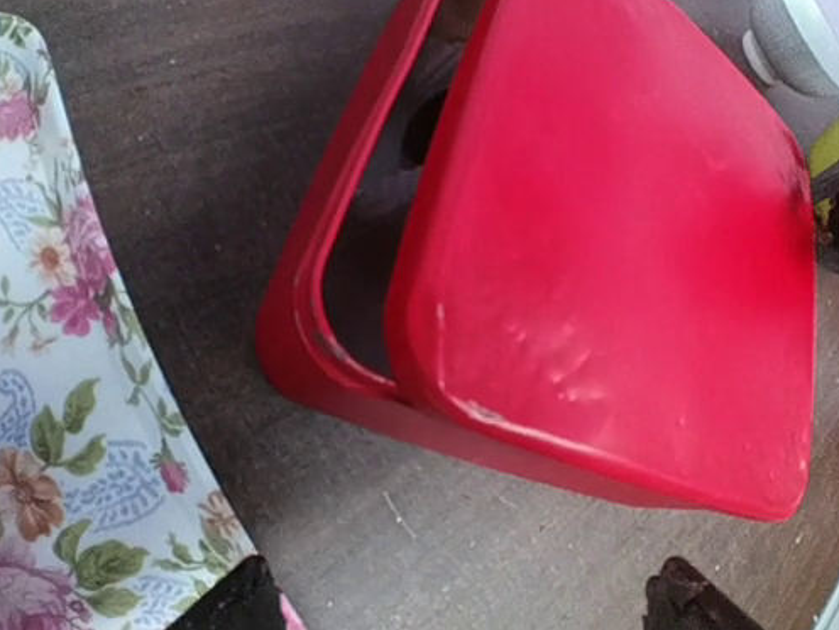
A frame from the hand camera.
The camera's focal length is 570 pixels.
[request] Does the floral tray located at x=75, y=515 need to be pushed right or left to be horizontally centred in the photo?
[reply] Right
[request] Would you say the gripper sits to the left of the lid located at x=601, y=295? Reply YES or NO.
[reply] YES
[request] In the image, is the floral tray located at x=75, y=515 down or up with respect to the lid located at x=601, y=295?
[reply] Down
